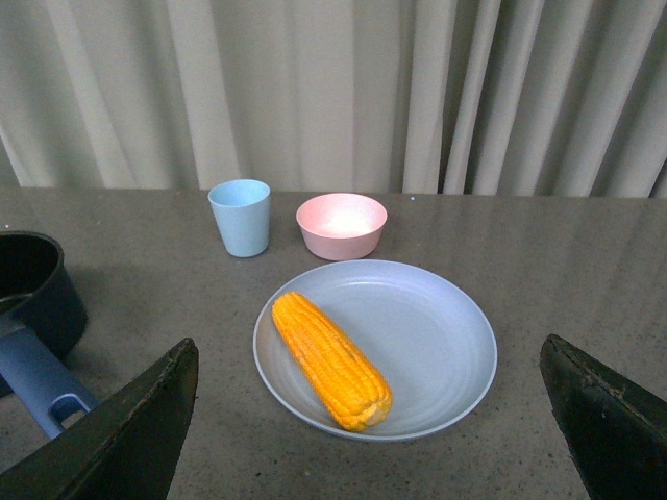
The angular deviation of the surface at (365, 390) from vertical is 77°.
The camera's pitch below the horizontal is 33°.
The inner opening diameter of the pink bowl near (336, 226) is 0.109 meters.
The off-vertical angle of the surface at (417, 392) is 90°.
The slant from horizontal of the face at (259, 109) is 90°.
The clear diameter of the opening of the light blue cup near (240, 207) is 0.068 meters.
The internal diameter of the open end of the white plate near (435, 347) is 0.216 meters.
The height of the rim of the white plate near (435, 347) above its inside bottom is 0.026 meters.
